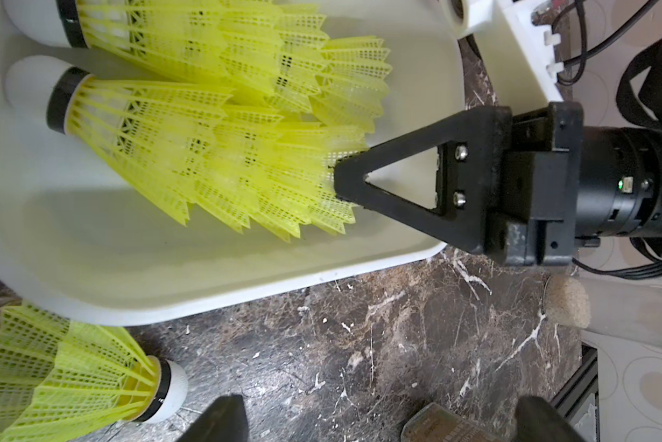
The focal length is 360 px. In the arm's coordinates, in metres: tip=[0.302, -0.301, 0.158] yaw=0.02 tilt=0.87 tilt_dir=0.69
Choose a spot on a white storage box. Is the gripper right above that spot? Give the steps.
White storage box: pixel (73, 204)
Going straight down, the gripper lands at: (199, 309)
Error right in the image ≈ -0.056 m
Error up in the image ≈ 0.054 m
Image right, in the arm's axes = (cos(yaw), sin(yaw)) = (cos(0.02), sin(0.02)) = (1.000, 0.020)
Image up, in the arm's axes = (-sin(yaw), cos(yaw)) = (-0.020, 1.000)
Move = error right · image right + error up · image up = -0.056 · (1.000, 0.020) + 0.054 · (-0.020, 1.000) = (-0.057, 0.053) m
Goal = tip + move = (0.302, -0.301) + (-0.057, 0.053) = (0.245, -0.248) m
Length of the move = √((-0.057)² + 0.053²) = 0.078 m
Lined up (within 0.02 m)? 0.078 ≥ 0.02, so no
